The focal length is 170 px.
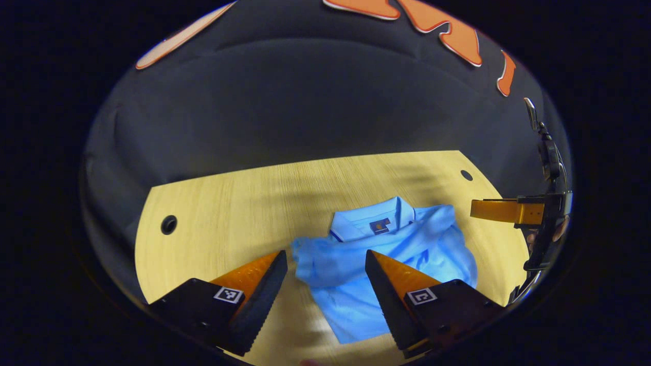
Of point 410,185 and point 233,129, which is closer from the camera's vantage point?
point 233,129

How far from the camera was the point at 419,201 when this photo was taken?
313 mm

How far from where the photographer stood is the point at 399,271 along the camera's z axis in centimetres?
9.5

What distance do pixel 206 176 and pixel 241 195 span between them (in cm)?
13.5

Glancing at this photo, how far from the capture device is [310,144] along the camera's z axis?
32.9 centimetres

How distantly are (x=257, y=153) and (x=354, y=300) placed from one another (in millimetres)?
344

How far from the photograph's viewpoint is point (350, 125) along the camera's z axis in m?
0.301

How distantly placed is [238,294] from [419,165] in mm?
485

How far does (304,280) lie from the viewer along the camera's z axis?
0.191 m

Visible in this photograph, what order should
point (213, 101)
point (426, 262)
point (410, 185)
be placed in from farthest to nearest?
point (410, 185) > point (426, 262) > point (213, 101)

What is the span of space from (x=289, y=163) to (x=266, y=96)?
190 mm

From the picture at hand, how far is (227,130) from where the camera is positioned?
9.45 inches

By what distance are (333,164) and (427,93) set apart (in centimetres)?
27.9

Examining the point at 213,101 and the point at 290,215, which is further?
the point at 290,215

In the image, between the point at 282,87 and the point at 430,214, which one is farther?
the point at 430,214

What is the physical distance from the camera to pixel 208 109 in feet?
0.621

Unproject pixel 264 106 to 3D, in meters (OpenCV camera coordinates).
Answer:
(-0.095, -0.137, 0.219)

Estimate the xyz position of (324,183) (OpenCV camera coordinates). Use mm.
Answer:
(-3, 2, 336)

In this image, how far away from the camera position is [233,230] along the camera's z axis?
242mm

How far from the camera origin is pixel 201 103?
174 mm

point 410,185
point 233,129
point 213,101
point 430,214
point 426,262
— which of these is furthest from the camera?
point 410,185

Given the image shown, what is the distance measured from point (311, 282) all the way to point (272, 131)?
0.286 m

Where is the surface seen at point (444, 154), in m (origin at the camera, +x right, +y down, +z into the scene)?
(0.427, -0.117, 0.471)
